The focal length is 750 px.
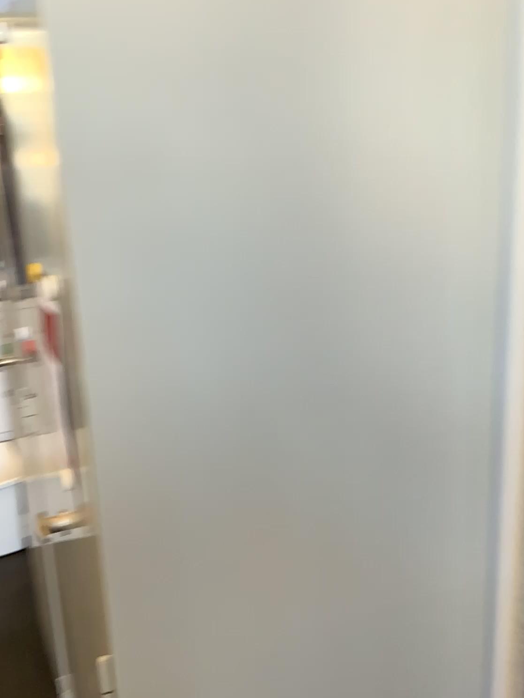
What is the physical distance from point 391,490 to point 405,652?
0.24 m

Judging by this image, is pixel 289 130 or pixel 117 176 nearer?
pixel 117 176

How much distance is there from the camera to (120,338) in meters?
0.74

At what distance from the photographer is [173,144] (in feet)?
2.33

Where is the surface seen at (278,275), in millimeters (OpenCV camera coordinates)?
(18, -77, 783)

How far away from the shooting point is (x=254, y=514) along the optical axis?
849 mm

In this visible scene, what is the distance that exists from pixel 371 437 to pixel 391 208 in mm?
264

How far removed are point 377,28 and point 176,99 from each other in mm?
223

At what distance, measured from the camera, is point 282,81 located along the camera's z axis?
73cm

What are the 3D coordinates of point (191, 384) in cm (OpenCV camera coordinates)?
(-7, 4, 78)

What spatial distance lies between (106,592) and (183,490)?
14 centimetres

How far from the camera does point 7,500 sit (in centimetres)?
289

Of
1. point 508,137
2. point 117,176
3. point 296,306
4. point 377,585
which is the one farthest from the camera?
point 377,585

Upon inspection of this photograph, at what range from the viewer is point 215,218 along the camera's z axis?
2.44ft

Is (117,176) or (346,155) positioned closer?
(117,176)

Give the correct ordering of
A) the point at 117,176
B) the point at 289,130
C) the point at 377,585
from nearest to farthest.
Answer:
the point at 117,176 < the point at 289,130 < the point at 377,585

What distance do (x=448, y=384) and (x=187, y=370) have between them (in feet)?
1.10

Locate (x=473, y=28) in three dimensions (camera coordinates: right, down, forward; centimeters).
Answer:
(23, -34, 80)

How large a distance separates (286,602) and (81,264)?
47 centimetres

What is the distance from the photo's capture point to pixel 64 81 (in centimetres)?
66

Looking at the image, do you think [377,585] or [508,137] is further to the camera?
[377,585]

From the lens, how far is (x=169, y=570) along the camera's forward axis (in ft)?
2.73

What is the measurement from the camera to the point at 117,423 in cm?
76
